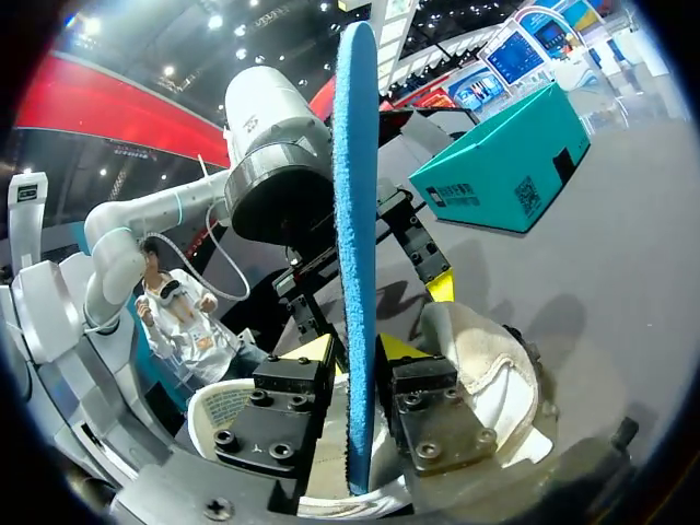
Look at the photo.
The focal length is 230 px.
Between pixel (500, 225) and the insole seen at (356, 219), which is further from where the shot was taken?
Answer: Pixel (500, 225).
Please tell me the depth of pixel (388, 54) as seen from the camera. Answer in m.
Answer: 5.575 m.
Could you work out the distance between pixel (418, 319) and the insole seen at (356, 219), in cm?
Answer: 27.2 cm.
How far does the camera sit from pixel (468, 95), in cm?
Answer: 550.6 cm.
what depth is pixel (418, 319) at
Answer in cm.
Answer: 30.4 cm.
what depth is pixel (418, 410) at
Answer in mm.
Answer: 61 mm.
